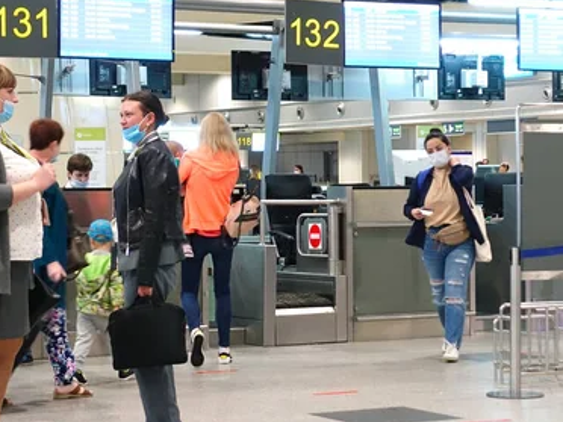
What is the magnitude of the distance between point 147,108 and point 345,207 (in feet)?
16.7

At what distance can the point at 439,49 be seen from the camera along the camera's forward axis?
1235 cm

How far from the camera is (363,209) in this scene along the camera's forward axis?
1104cm

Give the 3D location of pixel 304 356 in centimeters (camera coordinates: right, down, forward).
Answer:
(16, 102, 991)

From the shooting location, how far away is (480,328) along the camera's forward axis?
1191 centimetres

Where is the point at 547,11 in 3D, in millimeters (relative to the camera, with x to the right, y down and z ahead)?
(2399, -1806, 12812)

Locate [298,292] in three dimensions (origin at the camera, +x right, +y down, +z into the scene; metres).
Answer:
(0.14, 0.66, 11.32)

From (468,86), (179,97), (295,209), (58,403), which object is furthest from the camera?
(179,97)

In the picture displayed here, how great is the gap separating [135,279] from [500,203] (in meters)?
7.74

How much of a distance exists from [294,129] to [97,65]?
12.7 m

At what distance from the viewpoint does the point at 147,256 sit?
18.5ft

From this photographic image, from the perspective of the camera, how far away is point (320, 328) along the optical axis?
10812mm

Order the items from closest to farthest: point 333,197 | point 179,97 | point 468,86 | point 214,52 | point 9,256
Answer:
1. point 9,256
2. point 333,197
3. point 468,86
4. point 214,52
5. point 179,97

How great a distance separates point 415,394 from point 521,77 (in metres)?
15.7

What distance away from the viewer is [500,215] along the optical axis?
1291 cm

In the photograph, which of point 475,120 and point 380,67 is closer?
point 380,67

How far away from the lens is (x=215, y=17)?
1944cm

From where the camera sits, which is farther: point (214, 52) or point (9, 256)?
point (214, 52)

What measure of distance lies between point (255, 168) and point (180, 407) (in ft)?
29.6

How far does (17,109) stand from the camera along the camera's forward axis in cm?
1732

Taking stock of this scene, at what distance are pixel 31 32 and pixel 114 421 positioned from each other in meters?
4.33

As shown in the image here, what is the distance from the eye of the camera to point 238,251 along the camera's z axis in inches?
425
